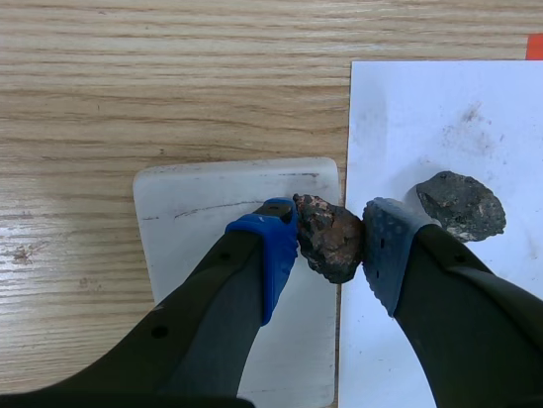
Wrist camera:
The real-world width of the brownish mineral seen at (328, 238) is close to 22 millimeters.
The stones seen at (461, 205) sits 123 millimeters from the camera.
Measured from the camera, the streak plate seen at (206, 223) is 118 millimeters away.
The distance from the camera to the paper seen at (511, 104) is 131 millimeters.
